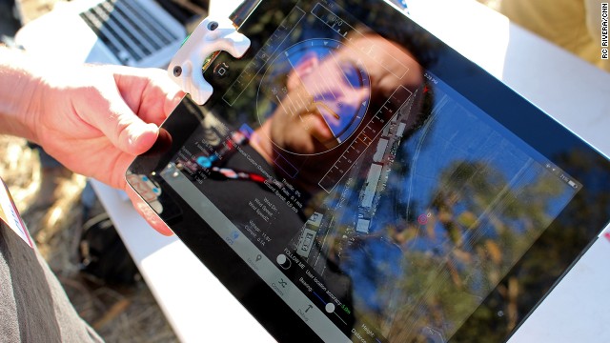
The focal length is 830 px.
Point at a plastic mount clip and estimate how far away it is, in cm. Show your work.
Position in the image: (201, 50)
Edges: (180, 87), (232, 21)
Span in the image = √((232 - 180)² + (87 - 21)²) = 84 px
Physical span ≈ 5.6 cm
Distance from the camera = focal length × physical span / span in the image = 830 × 5.6 / 84 = 55.3 cm
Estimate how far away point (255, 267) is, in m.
0.545
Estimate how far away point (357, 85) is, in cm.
51.7
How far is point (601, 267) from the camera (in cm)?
60.6
